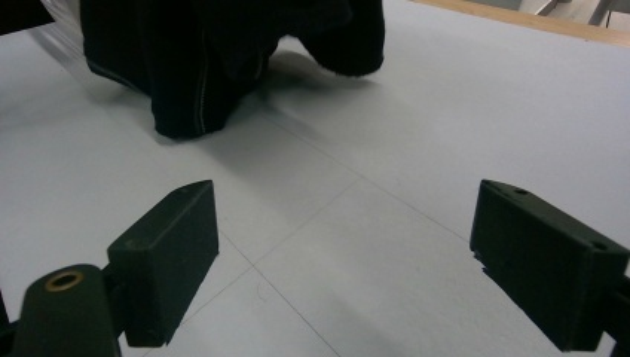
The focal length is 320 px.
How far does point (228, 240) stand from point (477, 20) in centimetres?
38.4

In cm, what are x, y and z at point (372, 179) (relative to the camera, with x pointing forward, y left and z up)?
(22.4, -4.0, -0.1)

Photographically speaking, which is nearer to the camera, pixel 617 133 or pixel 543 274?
pixel 543 274

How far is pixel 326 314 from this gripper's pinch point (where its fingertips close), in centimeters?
8.0

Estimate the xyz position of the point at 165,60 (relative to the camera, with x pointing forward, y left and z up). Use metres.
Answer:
(0.232, 0.107, 0.085)

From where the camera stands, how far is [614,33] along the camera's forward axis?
0.379 m

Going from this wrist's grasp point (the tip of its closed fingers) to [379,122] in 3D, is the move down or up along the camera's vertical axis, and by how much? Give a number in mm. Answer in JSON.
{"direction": "up", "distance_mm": 52}

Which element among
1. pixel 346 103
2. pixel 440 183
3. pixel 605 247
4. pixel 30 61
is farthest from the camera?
pixel 30 61

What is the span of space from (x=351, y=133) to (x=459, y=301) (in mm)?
145

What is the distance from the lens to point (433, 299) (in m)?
0.164

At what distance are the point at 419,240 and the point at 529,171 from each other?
0.099 m

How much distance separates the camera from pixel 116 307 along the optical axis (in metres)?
0.065

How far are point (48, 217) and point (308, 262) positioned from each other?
0.184m

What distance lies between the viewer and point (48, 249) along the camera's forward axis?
7.95 inches

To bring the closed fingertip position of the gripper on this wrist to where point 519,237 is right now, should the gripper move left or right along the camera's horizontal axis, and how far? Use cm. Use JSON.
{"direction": "right", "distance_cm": 4.2}

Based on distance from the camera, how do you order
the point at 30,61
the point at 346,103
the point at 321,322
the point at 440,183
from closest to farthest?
1. the point at 321,322
2. the point at 440,183
3. the point at 346,103
4. the point at 30,61

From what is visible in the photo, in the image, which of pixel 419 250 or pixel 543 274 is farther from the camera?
pixel 419 250

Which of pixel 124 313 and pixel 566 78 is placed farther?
pixel 566 78

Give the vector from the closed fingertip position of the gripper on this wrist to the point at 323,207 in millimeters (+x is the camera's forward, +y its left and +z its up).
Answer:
(97, 3, -13)

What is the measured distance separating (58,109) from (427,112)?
1.145 ft

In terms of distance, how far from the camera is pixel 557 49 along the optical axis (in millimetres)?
322

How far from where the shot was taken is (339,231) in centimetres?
19.6

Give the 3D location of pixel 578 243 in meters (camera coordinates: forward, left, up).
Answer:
(0.064, -0.053, -0.013)

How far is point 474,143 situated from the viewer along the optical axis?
0.241 m

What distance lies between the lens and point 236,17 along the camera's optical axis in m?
0.192

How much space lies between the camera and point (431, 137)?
248 millimetres

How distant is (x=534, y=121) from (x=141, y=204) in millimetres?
301
